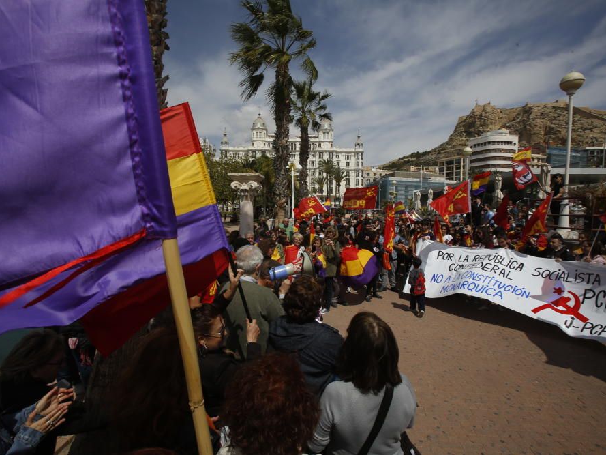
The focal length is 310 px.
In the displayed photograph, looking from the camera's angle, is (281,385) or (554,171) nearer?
(281,385)

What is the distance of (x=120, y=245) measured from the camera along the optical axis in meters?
1.20

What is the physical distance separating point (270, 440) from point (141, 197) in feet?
3.59

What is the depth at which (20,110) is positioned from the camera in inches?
39.9

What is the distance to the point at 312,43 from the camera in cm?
1261

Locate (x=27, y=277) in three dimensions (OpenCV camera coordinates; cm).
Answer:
(-99, 18, 108)

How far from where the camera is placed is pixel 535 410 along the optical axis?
143 inches

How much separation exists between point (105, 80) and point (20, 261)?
0.72 m

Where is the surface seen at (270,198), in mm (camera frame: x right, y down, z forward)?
(-4143, -3706, 39266)

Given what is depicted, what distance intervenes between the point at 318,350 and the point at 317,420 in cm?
81

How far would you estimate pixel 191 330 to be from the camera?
3.81ft

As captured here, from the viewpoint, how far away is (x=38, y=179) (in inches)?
41.9

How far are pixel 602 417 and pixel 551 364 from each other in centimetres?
117

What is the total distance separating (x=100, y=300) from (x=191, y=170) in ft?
4.07

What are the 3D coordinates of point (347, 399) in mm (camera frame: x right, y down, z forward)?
(246, 953, 1726)

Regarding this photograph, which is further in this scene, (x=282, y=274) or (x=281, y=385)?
(x=282, y=274)

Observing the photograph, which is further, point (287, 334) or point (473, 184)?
point (473, 184)

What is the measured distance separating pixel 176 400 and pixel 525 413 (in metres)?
3.97

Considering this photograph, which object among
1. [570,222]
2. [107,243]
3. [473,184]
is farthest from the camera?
[570,222]

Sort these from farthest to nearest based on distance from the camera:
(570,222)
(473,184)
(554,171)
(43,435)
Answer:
(554,171) > (570,222) > (473,184) > (43,435)

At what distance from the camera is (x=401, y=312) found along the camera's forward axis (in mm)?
6934

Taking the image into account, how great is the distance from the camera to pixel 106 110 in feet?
3.76

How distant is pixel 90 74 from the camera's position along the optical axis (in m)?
1.10
